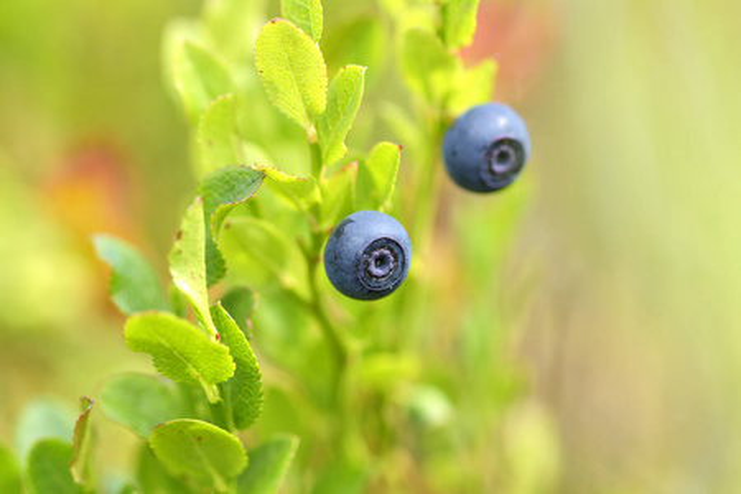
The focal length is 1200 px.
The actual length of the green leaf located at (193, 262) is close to 1.2 centimetres.
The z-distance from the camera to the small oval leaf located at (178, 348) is 10.6 centimetres.
